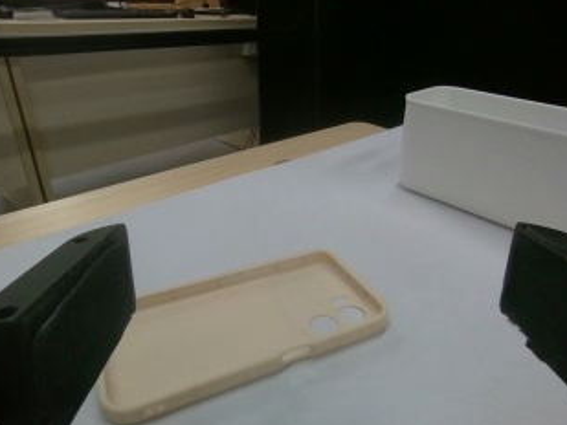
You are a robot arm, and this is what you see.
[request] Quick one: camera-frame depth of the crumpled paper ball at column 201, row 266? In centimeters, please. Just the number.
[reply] no crumpled paper ball in this image
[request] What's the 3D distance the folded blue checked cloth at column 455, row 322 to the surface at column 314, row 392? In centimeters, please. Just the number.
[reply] not found
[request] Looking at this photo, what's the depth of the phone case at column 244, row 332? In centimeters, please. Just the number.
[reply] 23.8
